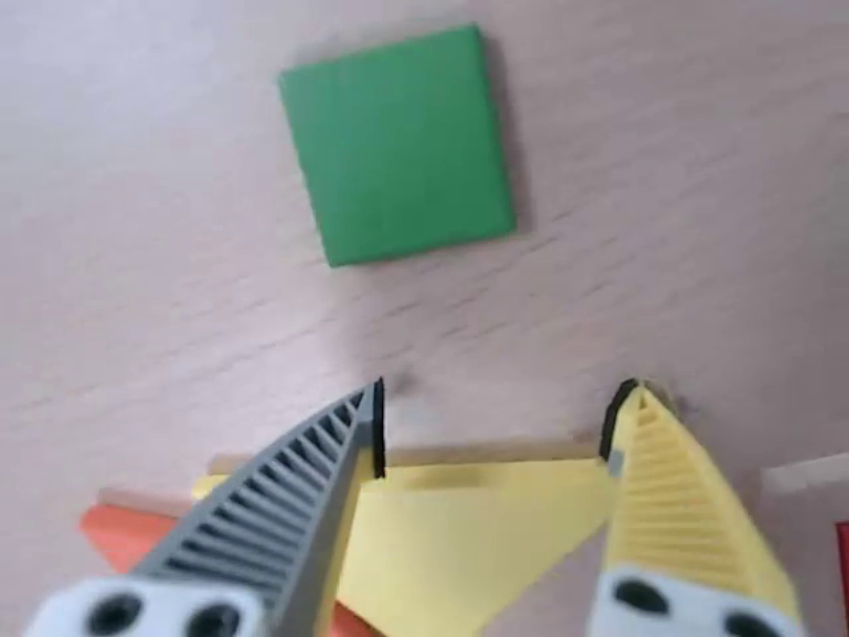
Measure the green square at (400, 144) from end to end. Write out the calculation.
Actual span: about 3.5 cm
Edge pixels: (377, 48), (425, 248)
Span in the image = sqrt((425 - 377)^2 + (248 - 48)^2) = 206 px
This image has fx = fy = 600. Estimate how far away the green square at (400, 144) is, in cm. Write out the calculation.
Depth = focal length * actual span / span in the image = 600 * 3.5 / 206 = 10.2 cm
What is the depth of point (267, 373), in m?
0.125
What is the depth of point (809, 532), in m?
0.119
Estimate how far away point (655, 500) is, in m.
0.091
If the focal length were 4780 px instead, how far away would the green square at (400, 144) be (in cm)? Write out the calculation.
Depth = focal length * actual span / span in the image = 4780 * 3.5 / 206 = 81.2 cm
